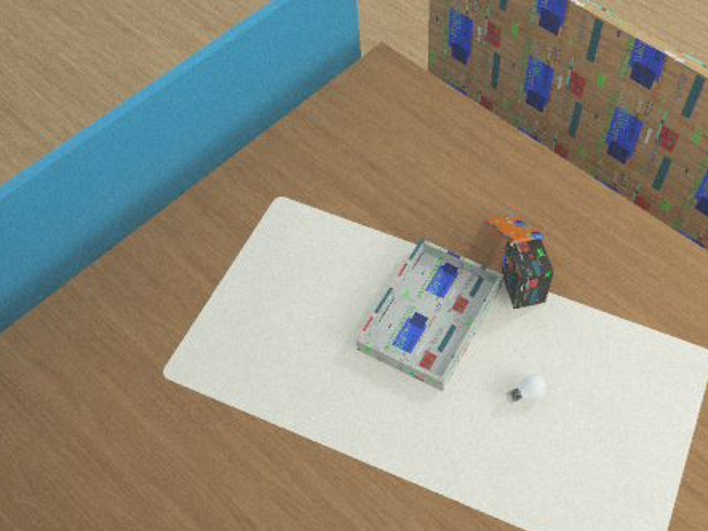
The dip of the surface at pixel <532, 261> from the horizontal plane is 0 deg.
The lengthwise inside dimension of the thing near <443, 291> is 18.1cm.
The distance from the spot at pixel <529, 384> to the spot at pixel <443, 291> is 19.8cm.
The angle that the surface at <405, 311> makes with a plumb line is 90 deg.
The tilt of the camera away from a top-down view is 33 deg.
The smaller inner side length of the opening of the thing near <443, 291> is 12.5cm.
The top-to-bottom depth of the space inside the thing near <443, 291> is 2.5cm.
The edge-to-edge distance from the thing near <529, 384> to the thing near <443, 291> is 7.9cm.
